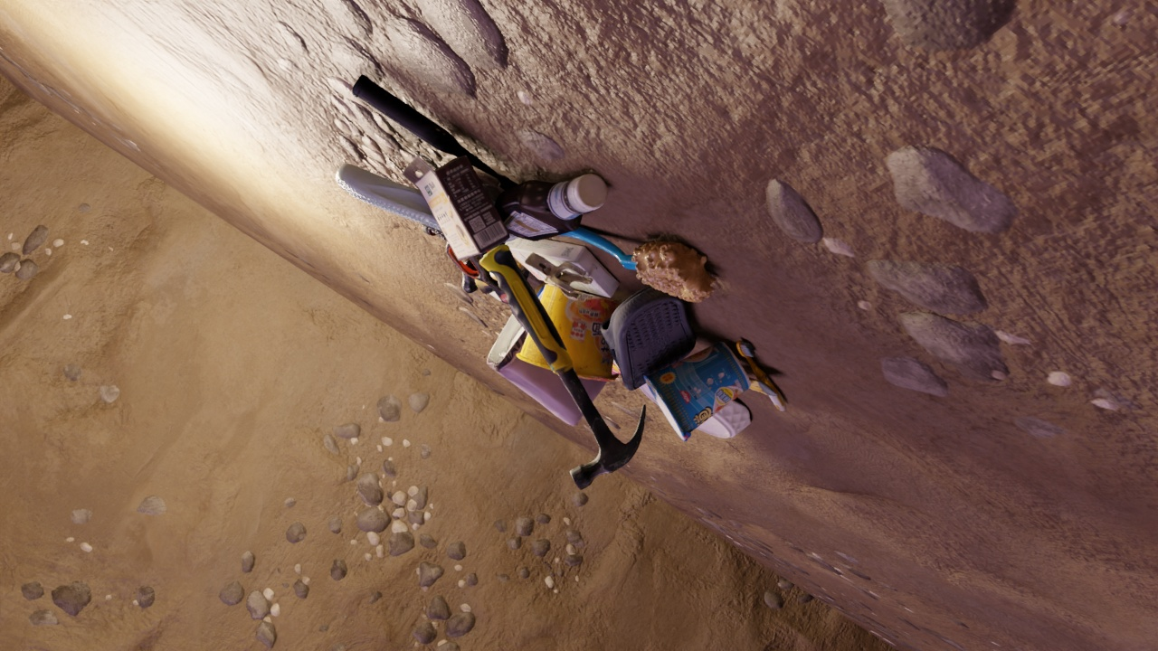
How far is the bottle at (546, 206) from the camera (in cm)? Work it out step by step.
Edges: (498, 210), (608, 191)
Actual size across the line of sight: about 12.0 cm
Size in pixels = sqrt((608 - 498)^2 + (210 - 191)^2) = 112 px
Focal length: about 830 px
Distance = focal length * actual size / size in pixels = 830 * 12.0 / 112 = 88.9 cm
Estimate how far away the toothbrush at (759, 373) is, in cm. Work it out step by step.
Edges: (738, 339), (782, 410)
Actual size across the line of sight: about 10.8 cm
Size in pixels = sqrt((782 - 738)^2 + (410 - 339)^2) = 84 px
Distance = focal length * actual size / size in pixels = 830 * 10.8 / 84 = 106.7 cm
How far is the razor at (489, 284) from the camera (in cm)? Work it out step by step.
Edges: (463, 274), (531, 275)
Actual size across the line of sight: about 10.7 cm
Size in pixels = sqrt((531 - 463)^2 + (275 - 274)^2) = 68 px
Distance = focal length * actual size / size in pixels = 830 * 10.7 / 68 = 130.6 cm
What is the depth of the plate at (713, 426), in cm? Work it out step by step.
Edges: (641, 391), (750, 411)
Actual size across the line of sight: about 18.0 cm
Size in pixels = sqrt((750 - 641)^2 + (411 - 391)^2) = 111 px
Distance = focal length * actual size / size in pixels = 830 * 18.0 / 111 = 134.6 cm
